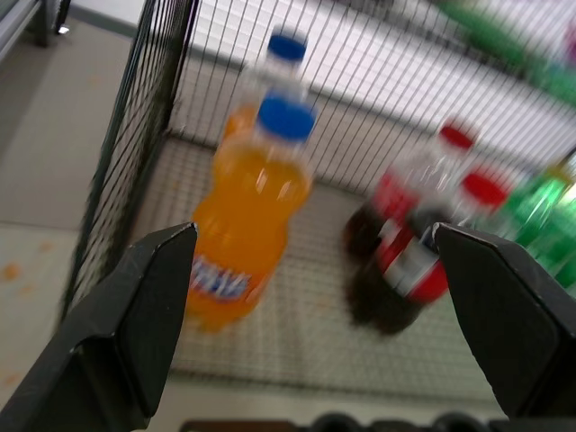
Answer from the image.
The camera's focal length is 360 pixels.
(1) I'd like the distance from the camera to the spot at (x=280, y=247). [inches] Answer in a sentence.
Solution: Looking through the camera, the spot at (x=280, y=247) is about 8.2 inches away.
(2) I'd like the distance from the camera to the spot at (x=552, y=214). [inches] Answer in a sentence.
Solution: Looking through the camera, the spot at (x=552, y=214) is about 12.4 inches away.
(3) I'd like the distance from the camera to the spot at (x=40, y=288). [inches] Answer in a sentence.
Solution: Looking through the camera, the spot at (x=40, y=288) is about 8.5 inches away.
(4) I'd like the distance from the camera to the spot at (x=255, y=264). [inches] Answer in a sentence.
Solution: Looking through the camera, the spot at (x=255, y=264) is about 8.0 inches away.
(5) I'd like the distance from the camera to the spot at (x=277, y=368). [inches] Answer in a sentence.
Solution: Looking through the camera, the spot at (x=277, y=368) is about 9.4 inches away.
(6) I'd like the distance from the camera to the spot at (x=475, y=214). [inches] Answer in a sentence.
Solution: Looking through the camera, the spot at (x=475, y=214) is about 9.0 inches away.
